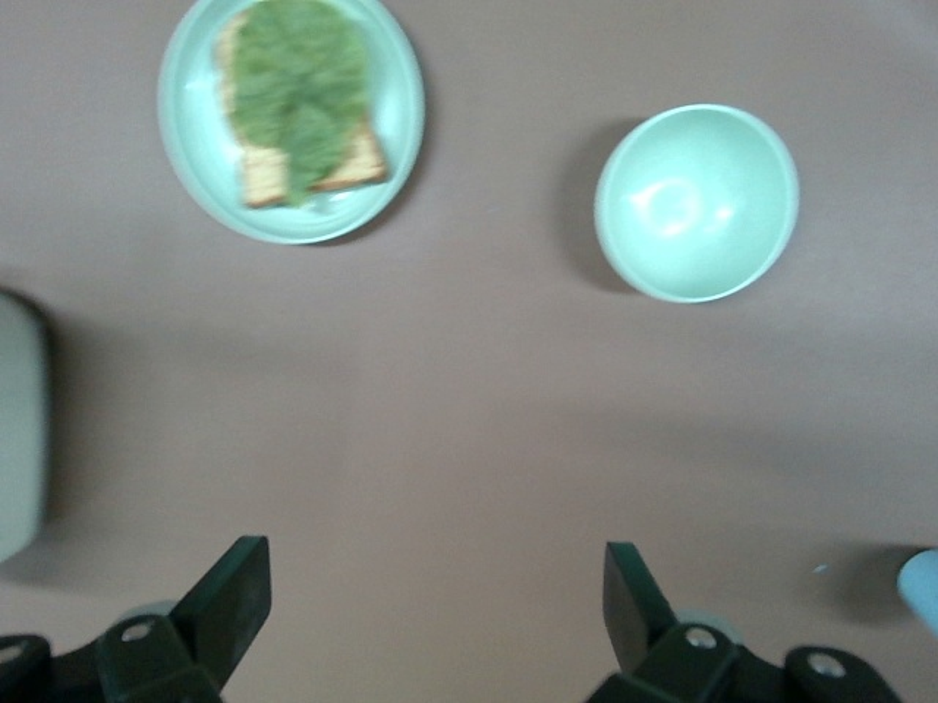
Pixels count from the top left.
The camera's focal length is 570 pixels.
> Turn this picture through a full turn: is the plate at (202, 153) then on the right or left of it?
left
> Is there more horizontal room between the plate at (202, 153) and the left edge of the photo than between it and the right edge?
no
